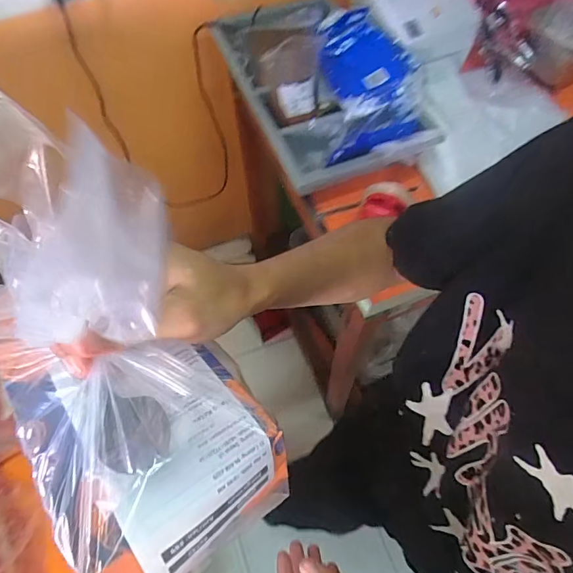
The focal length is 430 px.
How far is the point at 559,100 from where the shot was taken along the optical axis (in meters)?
0.90

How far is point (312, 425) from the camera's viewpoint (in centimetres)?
149.2

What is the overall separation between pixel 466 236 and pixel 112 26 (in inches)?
37.16

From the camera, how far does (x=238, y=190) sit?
1.60 meters

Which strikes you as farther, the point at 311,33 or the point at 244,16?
the point at 244,16

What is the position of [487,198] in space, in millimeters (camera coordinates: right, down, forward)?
(168, -74, 364)

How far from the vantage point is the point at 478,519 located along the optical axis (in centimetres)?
33.2

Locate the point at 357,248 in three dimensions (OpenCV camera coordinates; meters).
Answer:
(0.066, -0.036, 0.409)

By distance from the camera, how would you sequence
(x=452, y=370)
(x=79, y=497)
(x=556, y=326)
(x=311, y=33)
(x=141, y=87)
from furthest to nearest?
(x=141, y=87) > (x=311, y=33) > (x=452, y=370) > (x=556, y=326) > (x=79, y=497)

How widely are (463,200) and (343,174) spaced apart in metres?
0.39

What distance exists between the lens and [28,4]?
2.758 feet

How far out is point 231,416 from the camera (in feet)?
0.77

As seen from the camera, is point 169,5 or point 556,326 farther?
point 169,5

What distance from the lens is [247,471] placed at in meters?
0.22

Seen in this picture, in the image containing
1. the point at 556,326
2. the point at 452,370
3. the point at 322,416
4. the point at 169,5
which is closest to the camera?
the point at 556,326

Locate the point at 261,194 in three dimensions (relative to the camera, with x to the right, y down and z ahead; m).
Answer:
(-0.096, -0.358, 1.674)

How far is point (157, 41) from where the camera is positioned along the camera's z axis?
998 millimetres

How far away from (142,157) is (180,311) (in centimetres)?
125.4

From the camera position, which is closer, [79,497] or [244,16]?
[79,497]

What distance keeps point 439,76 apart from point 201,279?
0.81m

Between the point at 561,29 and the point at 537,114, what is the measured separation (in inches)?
7.72

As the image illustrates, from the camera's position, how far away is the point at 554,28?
90.0 centimetres

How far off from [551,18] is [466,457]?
0.97m
